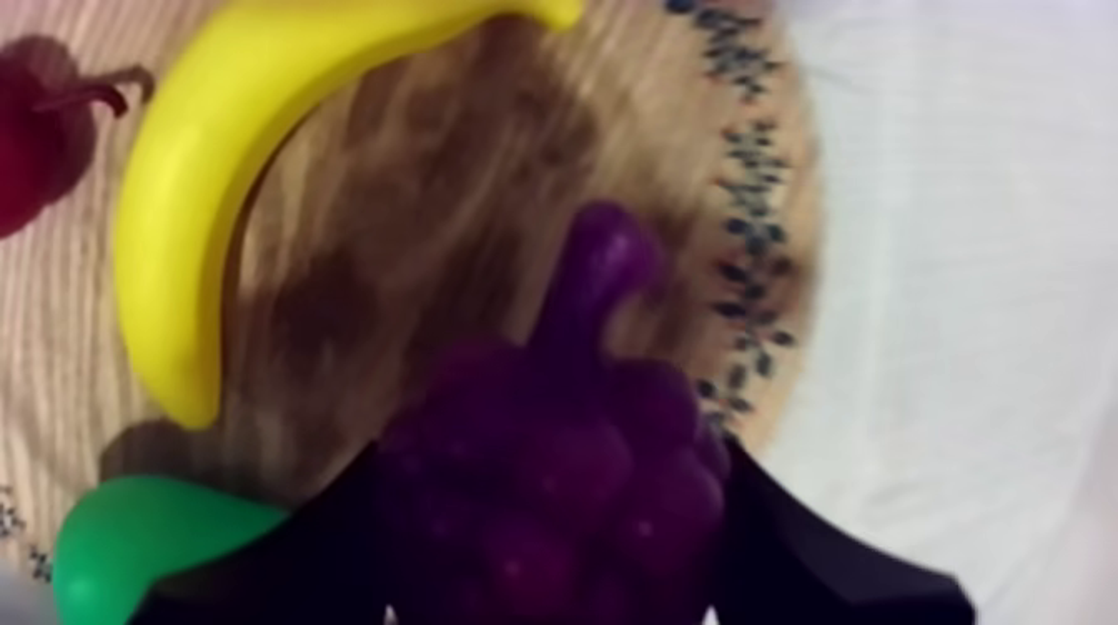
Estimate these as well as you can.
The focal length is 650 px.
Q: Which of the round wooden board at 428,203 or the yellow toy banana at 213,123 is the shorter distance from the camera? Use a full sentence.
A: Looking at the round wooden board at 428,203 and the yellow toy banana at 213,123, the camera sits closer to the yellow toy banana.
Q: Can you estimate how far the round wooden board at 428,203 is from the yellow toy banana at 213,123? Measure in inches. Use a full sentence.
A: The actual distance between the yellow toy banana at 213,123 and the round wooden board at 428,203 is close to 2.4 inches.
